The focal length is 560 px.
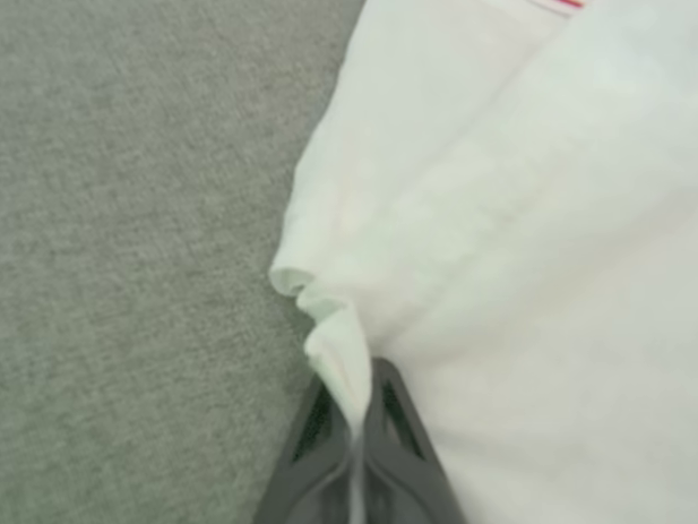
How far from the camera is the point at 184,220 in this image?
105 millimetres

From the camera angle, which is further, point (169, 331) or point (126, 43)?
point (126, 43)

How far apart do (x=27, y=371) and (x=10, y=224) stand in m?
0.031

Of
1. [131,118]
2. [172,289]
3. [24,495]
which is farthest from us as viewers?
[131,118]

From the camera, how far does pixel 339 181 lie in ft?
0.356

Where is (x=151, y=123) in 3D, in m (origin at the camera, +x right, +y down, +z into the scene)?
(-0.042, -0.029, 0.119)

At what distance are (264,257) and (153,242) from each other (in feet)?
0.066

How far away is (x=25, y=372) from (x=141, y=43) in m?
0.086

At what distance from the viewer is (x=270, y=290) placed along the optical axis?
98mm

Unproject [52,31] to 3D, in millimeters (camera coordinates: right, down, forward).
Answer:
(-72, -56, 136)

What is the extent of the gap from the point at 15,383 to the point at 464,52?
11.5 centimetres

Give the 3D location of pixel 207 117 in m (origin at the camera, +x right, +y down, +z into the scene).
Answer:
(-0.031, -0.031, 0.122)

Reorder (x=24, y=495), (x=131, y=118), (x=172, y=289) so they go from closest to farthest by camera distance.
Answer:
(x=24, y=495) < (x=172, y=289) < (x=131, y=118)

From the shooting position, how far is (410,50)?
0.434 ft

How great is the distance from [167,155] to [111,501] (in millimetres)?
67

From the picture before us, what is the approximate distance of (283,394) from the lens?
0.287ft

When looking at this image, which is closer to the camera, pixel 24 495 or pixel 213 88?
pixel 24 495

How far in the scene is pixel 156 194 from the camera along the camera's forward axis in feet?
0.353

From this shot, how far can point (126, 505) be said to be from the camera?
7.6cm

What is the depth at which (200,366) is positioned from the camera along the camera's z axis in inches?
3.49

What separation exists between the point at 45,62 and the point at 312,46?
0.062 m

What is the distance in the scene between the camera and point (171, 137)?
11.7 cm

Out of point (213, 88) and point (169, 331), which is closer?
point (169, 331)
